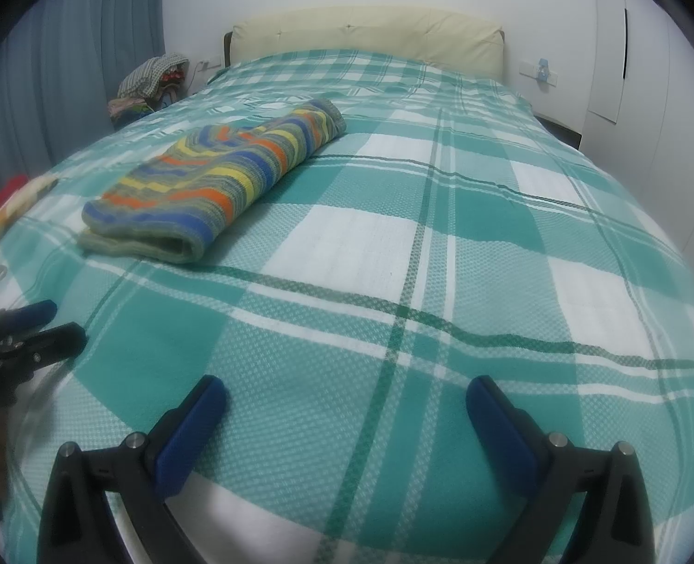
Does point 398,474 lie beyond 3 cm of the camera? Yep
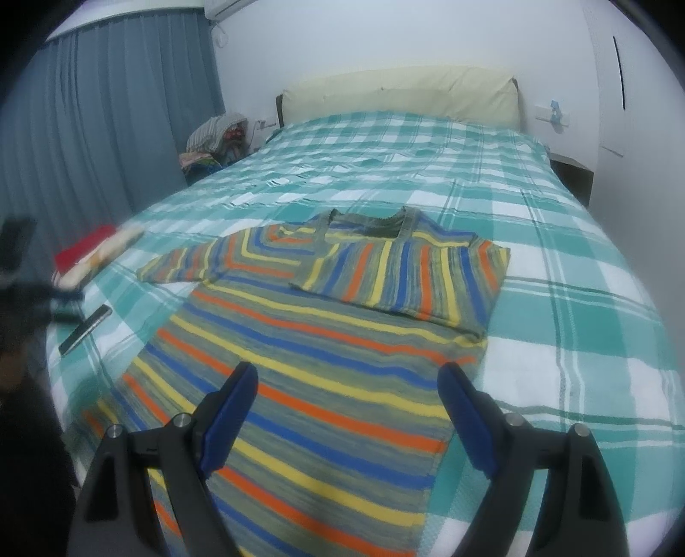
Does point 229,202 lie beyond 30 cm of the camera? Yep
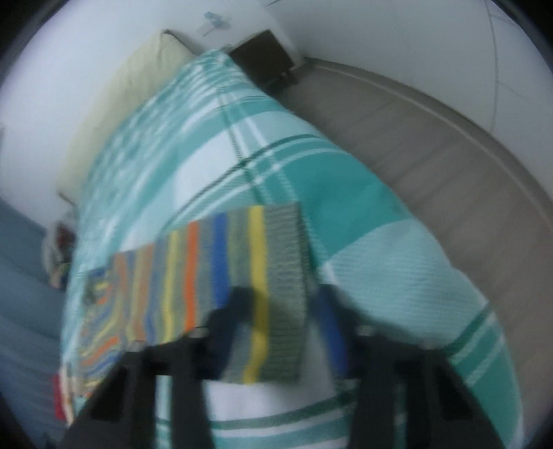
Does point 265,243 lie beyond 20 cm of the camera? Nope
